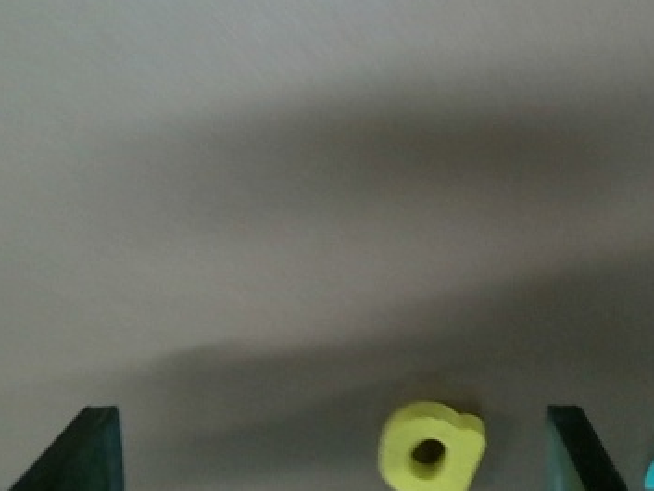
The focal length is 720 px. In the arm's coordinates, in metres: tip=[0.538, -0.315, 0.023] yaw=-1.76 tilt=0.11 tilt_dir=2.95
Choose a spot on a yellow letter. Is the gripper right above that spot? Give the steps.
Yellow letter: at (430, 451)
Going straight down, the gripper lands at: (341, 359)
Gap right in the image ≈ 0.025 m
Gap up in the image ≈ -0.028 m
Image right, in the arm's axes = (cos(yaw), sin(yaw)) = (cos(-1.76), sin(-1.76)) = (-0.188, -0.982)
Image up, in the arm's axes = (-sin(yaw), cos(yaw)) = (0.982, -0.188)
Move = gap right × image right + gap up × image up = 0.025 × (-0.188, -0.982) + (-0.028) × (0.982, -0.188) = (-0.032, -0.019) m
New position = tip + move = (0.538, -0.315) + (-0.032, -0.019) = (0.506, -0.334) m
Distance to move = √((-0.032)² + (-0.019)²) = 0.037 m
Lined up (within 0.02 m)? 0.037 ≥ 0.02, so no
